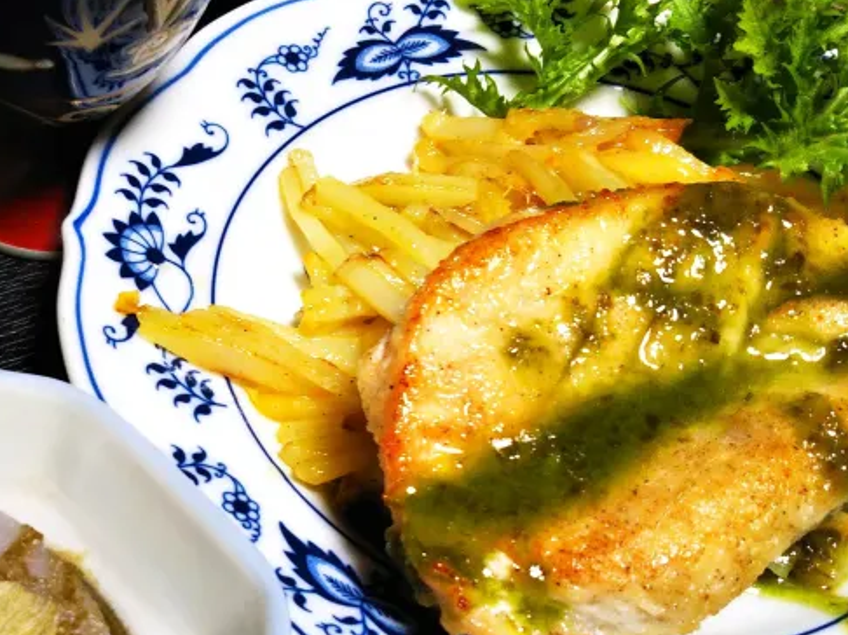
Input: Measure how far the french fry at (220, 353) and the point at (796, 355) are from each other. (in cm)
Output: 10.9 centimeters.
Input: Measure how far the point at (224, 189) and the point at (836, 450) are from each other. (in cm)
Output: 13.1 centimeters.
Input: Say the depth of the point at (836, 450). (in cm)
Output: 30.8 centimeters.
Input: What is the depth value of the point at (796, 355) in cm?
Output: 32.0 centimeters.
Input: How far from the camera would you say the french fry at (220, 353) is in cm?
Output: 32.4 centimeters.
Input: Is the point at (224, 189) at less than 10 centimeters from the camera? (yes/no)
Output: No.
Input: So how far away from us is the point at (297, 423) in this picture in cm?
Output: 32.7 centimeters.
